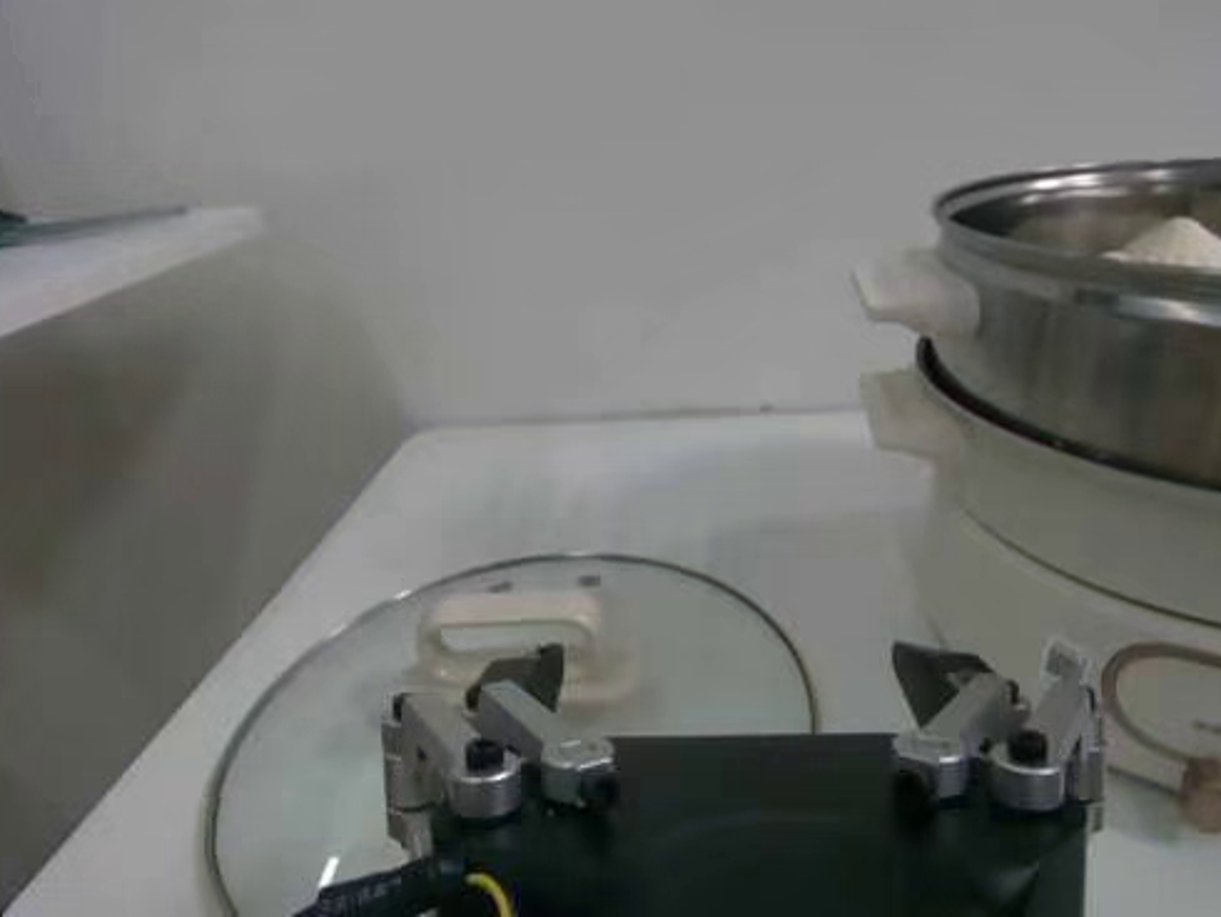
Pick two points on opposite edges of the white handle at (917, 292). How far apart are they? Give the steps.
Actual size ≈ 4.9 cm
Edge pixels: (858, 292), (975, 292)
Apparent size = 975 − 858 = 117 px
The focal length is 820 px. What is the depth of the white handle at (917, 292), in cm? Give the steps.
Depth = focal length × actual size / apparent size = 820 × 4.9 / 117 = 34.3 cm
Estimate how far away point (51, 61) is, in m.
0.638
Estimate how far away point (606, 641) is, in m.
0.387
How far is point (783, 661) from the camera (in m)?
0.430
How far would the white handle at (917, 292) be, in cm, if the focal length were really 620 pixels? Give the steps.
Depth = focal length × actual size / apparent size = 620 × 4.9 / 117 = 26.0 cm
